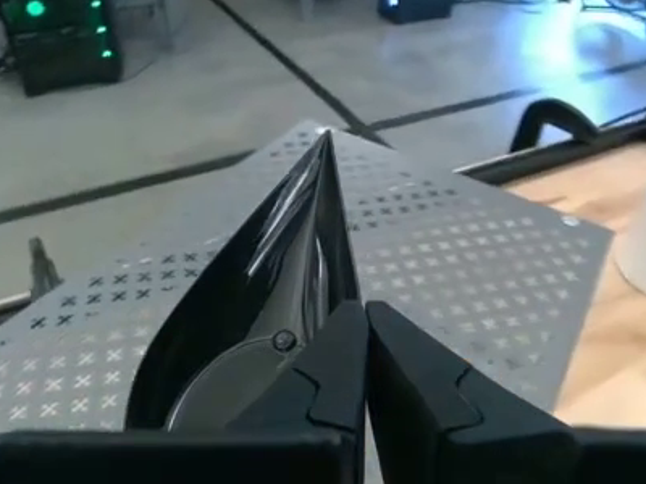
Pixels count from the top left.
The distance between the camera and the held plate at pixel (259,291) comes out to 0.13 meters.
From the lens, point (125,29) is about 3.26 meters away.
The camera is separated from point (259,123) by 2.48 meters.
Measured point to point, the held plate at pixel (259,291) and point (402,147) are 2.32 meters apart.
